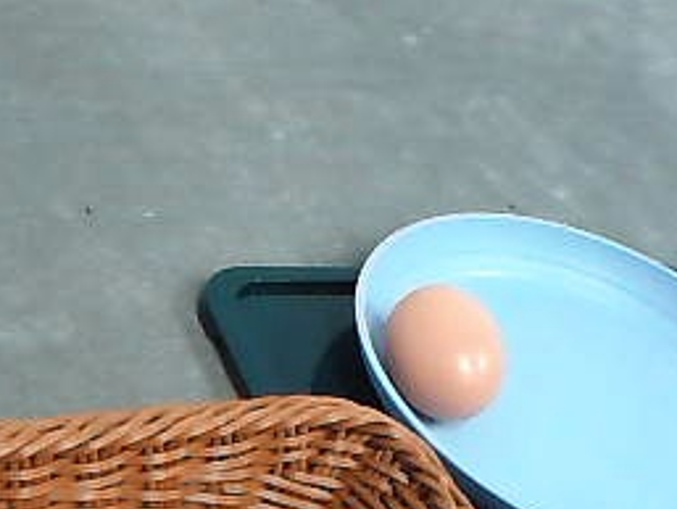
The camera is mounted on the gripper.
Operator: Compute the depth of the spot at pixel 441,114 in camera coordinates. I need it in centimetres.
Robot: The spot at pixel 441,114 sits about 69.1 cm away.
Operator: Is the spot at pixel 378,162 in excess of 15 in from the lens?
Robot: yes
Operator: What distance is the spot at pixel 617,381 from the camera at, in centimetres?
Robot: Somewhere near 53.1 cm.
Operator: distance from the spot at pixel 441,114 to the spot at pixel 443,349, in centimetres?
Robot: roughly 27.0 cm
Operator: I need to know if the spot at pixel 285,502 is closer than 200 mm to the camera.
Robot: no
